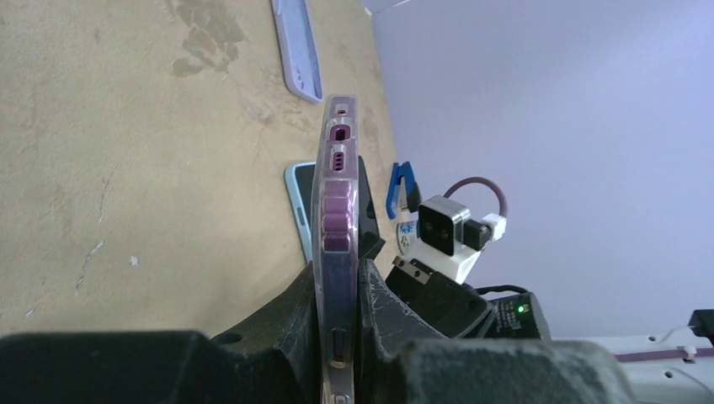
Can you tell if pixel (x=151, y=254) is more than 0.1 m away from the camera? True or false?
true
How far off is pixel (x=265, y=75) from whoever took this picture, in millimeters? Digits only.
374
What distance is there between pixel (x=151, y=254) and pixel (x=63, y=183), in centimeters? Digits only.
6.0
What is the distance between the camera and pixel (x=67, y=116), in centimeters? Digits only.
19.0
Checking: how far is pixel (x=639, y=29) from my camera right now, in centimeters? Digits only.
65.0
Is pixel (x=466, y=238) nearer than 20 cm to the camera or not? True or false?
false
